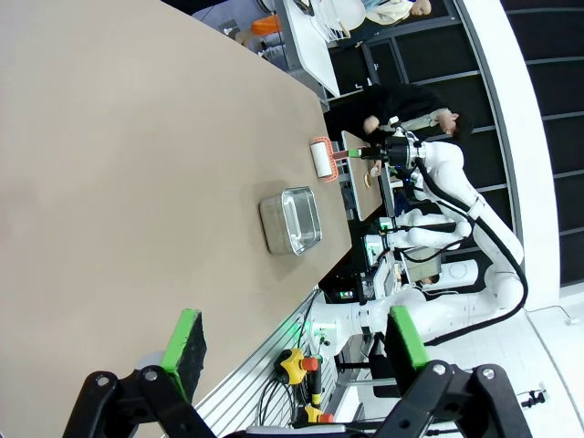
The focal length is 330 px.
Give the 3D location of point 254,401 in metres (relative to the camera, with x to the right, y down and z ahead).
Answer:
(-0.089, 0.429, 0.720)

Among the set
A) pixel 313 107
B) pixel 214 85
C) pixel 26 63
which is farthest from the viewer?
pixel 313 107

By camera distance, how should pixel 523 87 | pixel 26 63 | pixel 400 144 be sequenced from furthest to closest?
1. pixel 523 87
2. pixel 400 144
3. pixel 26 63

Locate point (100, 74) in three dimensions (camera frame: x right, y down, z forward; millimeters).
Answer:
(-222, -175, 315)

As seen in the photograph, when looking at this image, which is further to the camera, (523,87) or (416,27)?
(416,27)

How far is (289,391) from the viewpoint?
0.868 m

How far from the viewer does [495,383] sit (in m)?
0.087

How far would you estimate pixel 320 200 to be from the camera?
0.979 metres

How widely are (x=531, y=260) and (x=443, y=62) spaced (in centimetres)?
311.6

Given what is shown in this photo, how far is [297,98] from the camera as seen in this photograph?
0.968 m

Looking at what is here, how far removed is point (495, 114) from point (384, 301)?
14.001 feet

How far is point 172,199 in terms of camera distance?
411 millimetres

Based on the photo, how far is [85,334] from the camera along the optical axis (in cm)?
25.9

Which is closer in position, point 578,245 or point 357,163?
point 357,163

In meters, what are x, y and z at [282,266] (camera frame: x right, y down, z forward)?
(-0.018, 0.086, 0.665)

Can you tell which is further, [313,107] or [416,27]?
[416,27]

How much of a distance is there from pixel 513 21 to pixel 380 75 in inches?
90.33

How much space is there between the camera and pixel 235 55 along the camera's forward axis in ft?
2.090

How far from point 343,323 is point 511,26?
494.0cm

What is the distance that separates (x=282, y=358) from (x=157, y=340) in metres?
0.591

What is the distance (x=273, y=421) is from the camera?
2.518ft

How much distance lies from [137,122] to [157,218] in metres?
0.123

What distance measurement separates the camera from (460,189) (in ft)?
2.714
